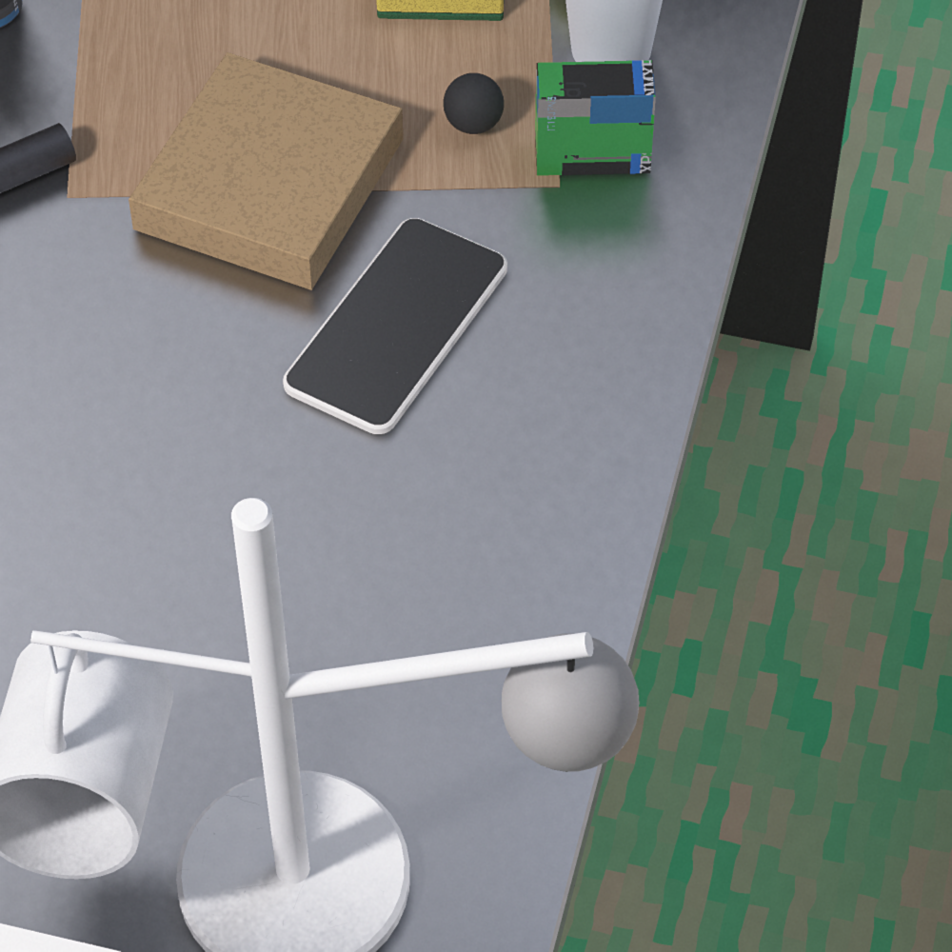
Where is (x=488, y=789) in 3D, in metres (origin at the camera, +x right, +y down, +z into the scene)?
(0.007, 0.174, 1.605)

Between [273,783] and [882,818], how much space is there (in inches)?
49.52

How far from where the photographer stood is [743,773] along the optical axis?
2652mm

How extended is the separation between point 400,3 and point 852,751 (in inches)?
39.63

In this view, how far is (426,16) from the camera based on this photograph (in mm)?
1949

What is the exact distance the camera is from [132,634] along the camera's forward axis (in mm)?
1665

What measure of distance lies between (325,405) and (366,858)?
1.034 ft

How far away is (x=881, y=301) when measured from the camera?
2.979 meters

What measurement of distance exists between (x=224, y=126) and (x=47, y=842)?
556mm

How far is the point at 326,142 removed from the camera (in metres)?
1.846

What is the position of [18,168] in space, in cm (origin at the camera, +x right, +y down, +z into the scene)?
(-29.3, -19.7, 184.7)

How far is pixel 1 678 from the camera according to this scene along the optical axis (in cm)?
164.8

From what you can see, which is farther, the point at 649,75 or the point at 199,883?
the point at 649,75

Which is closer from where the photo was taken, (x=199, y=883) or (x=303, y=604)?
(x=199, y=883)

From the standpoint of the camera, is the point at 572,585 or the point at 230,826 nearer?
the point at 230,826

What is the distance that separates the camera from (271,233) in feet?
5.910

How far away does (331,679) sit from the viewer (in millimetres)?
1392
